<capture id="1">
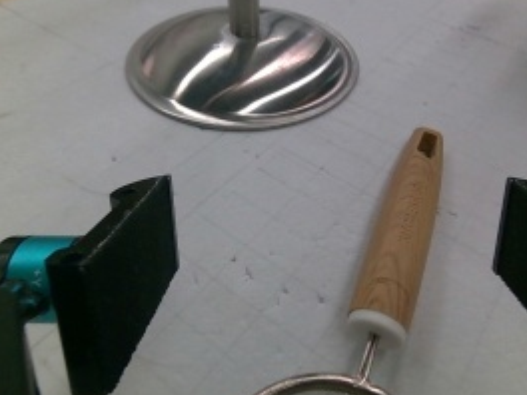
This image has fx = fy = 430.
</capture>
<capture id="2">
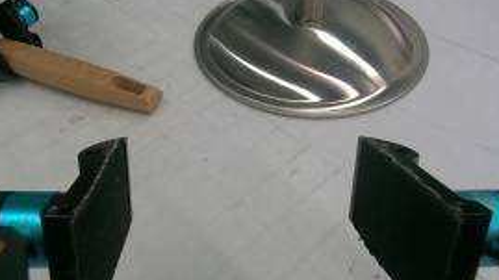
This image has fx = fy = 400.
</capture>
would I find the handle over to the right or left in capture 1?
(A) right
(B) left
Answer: (A) right
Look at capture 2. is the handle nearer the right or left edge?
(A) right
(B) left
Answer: (B) left
